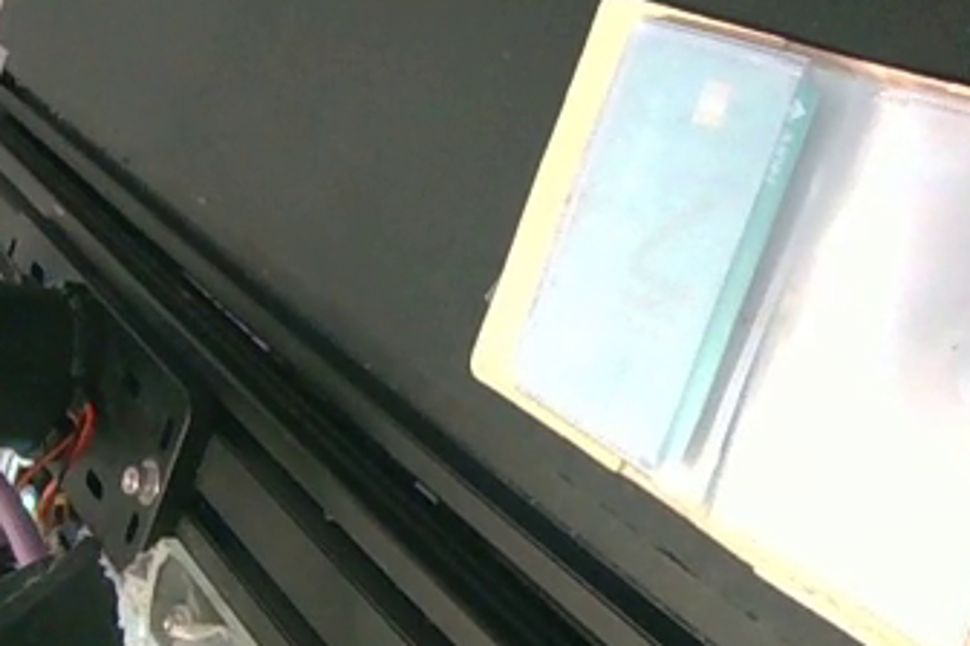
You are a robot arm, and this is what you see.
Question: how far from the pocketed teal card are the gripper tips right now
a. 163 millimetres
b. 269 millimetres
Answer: a

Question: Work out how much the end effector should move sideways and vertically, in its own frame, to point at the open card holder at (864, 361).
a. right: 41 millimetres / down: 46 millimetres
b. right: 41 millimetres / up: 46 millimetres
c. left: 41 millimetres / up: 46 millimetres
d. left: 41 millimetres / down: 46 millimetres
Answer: a

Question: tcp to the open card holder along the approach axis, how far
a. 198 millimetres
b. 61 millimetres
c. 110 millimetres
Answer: c

